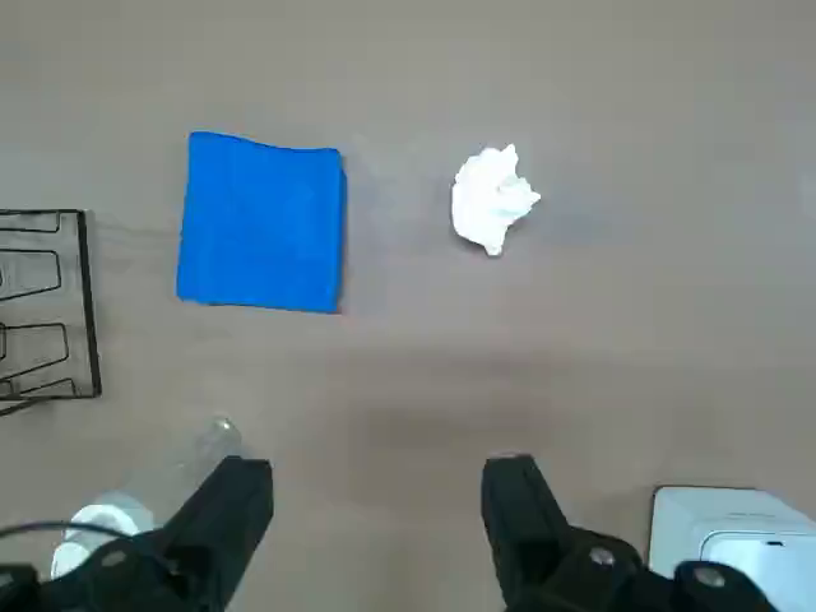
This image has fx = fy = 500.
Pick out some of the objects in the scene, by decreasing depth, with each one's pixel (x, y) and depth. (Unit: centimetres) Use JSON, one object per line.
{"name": "black wire rack", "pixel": [49, 341], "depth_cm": 59.6}
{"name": "blue cloth", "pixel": [263, 225], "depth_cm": 55.3}
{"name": "crumpled white paper", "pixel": [487, 194], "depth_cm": 55.1}
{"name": "white plastic box", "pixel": [755, 533], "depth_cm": 49.3}
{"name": "clear plastic bottle", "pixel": [156, 492], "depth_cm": 43.7}

